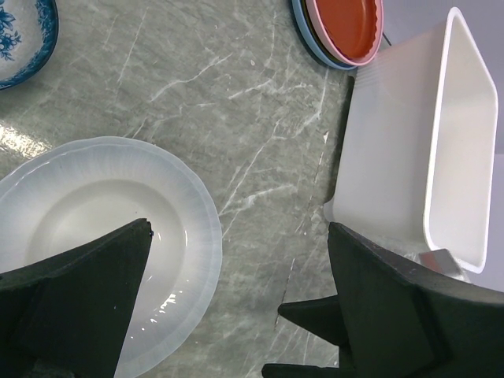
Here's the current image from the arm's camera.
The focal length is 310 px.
(1) If I flick the white plate at (87, 188) sideways toward whichever left-or-right border of the image is farthest, does it go left or right?
Solution: right
(2) Because of the white plate at (87, 188), which side of the frame is the safe lane, left or right?
Solution: right
(3) Does the small blue-patterned bowl at (28, 21) come before or after the image centre in a left-to-right scan?
Solution: before
